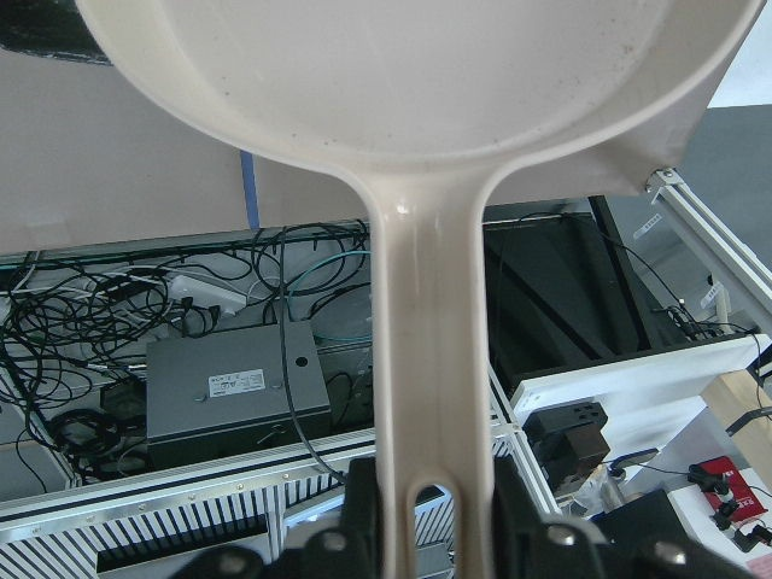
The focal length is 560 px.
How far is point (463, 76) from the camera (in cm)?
22.0
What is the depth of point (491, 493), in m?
0.142
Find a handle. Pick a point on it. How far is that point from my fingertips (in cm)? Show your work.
Where the fingertips would meet: at (429, 491), depth ≈ 16.0 cm
Handle: at (432, 404), depth ≈ 15.7 cm
Ahead = object depth − fingertip depth = 15.7 − 16.0 = -0.3 cm
Right of the fingertips ≈ 0.1 cm
Down from the fingertips ≈ -2.5 cm
Total distance = √(ahead² + right² + down²) = √((-0.3)² + 0.1² + (-2.5)²) = 2.5 cm
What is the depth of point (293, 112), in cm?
21.4
